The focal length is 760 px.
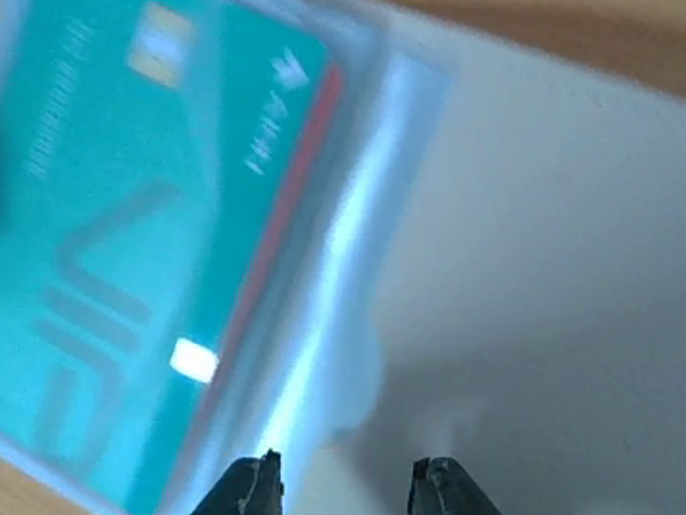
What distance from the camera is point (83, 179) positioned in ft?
0.425

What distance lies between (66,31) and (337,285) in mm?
64

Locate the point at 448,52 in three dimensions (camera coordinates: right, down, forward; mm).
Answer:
(16, -31, 115)

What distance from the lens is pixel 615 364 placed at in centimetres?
10.8

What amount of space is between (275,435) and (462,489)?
55 mm

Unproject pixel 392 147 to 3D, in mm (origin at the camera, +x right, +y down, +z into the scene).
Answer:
(8, -17, 118)

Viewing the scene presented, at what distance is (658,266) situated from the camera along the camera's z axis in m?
0.104

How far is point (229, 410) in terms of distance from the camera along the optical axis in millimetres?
131

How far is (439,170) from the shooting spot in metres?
0.116

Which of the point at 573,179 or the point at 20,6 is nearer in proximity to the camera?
the point at 573,179

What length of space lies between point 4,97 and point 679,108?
0.368 ft

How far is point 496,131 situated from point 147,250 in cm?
6.0

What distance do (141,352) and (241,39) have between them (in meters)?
0.055

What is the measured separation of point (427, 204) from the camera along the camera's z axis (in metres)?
0.117

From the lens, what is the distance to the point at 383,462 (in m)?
0.125

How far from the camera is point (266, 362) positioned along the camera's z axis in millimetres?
129

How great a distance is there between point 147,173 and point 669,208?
0.264ft

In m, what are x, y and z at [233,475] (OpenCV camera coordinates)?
(-0.012, 0.025, 0.087)

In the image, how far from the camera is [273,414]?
131mm

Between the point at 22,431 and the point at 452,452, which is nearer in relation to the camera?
the point at 452,452

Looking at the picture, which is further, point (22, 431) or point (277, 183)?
point (22, 431)
